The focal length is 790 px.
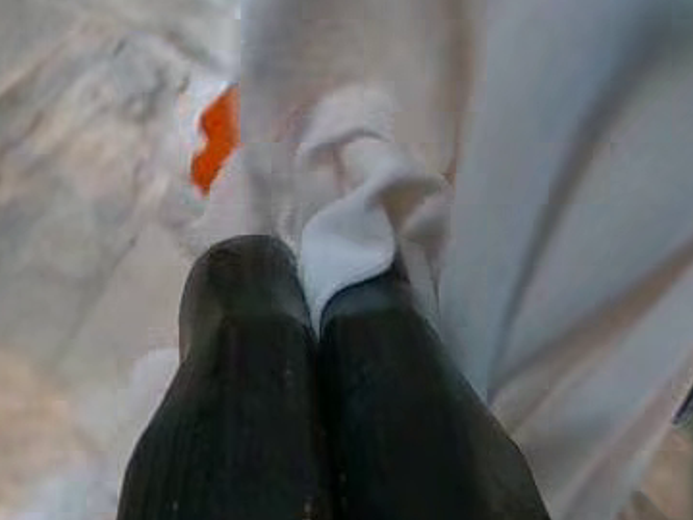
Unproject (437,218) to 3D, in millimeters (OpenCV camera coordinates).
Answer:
(10, -5, 91)

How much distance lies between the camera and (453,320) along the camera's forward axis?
9.2 cm

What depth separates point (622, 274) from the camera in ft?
0.282

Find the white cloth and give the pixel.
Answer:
[547, 62]

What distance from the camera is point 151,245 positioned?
1.177 meters

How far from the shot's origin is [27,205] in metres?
1.094

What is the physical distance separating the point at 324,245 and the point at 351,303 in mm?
12

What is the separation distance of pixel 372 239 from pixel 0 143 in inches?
47.49

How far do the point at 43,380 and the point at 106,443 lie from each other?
0.111m

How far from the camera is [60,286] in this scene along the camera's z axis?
1.029 meters

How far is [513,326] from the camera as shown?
0.090 meters

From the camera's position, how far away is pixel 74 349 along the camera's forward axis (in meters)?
0.976

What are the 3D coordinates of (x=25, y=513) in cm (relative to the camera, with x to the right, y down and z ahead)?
(-34.8, 27.7, 81.7)

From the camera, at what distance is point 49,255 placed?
1.054 meters
